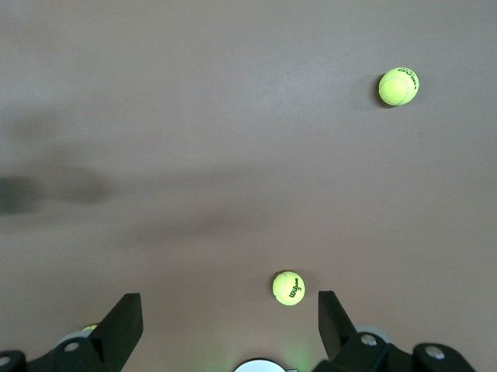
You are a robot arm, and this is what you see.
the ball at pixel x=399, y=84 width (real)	6.5 cm.
